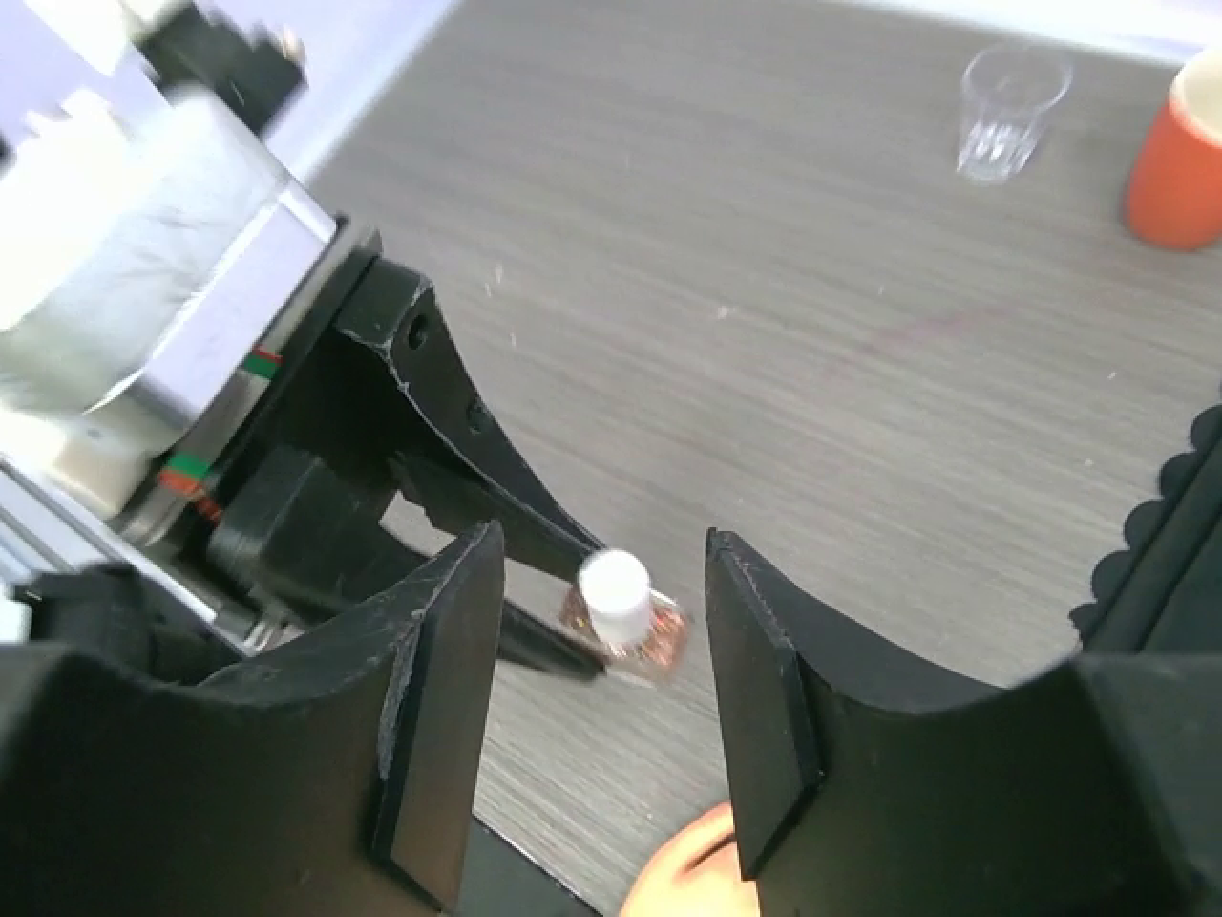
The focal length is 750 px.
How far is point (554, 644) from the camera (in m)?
0.203
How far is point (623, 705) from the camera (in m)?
0.455
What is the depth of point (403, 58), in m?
0.745
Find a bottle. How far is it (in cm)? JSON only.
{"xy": [621, 619], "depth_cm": 17.4}
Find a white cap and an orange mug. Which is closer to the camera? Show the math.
White cap: pixel (613, 581), depth ≈ 17.1 cm
Orange mug: pixel (1173, 205), depth ≈ 45.7 cm
Comparison: 17.1 < 45.7
Closer to the camera: white cap
